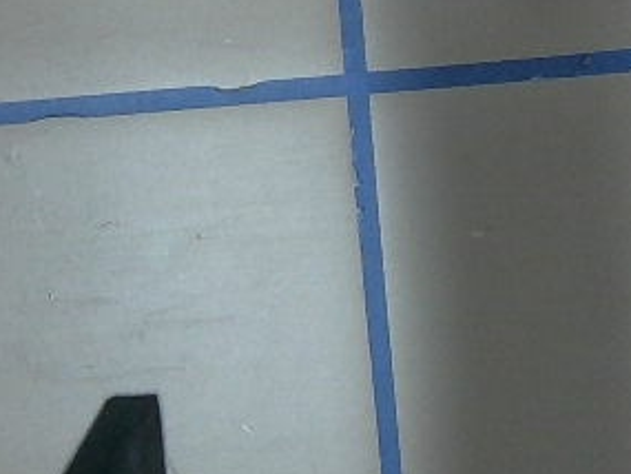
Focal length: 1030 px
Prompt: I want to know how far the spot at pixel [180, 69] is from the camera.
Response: Approx. 44.8 cm

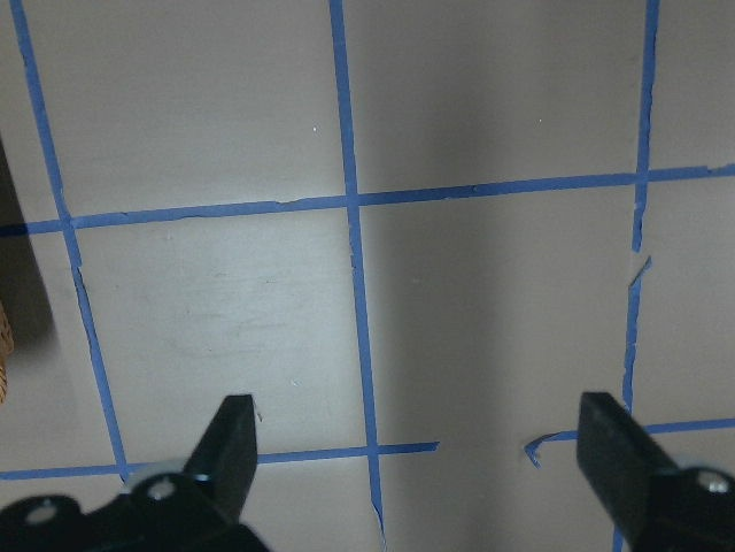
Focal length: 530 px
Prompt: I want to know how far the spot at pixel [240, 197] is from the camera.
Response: Approx. 43.3 cm

